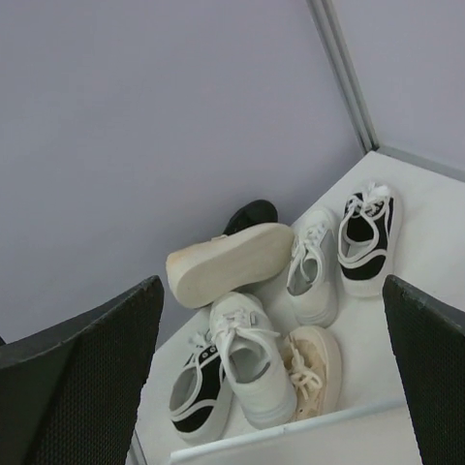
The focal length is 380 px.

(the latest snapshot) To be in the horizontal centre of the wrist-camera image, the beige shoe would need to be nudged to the left.
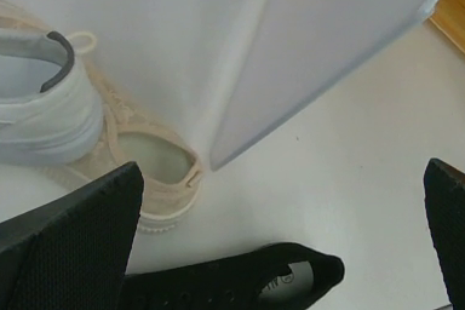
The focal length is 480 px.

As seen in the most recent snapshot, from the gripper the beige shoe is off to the left.
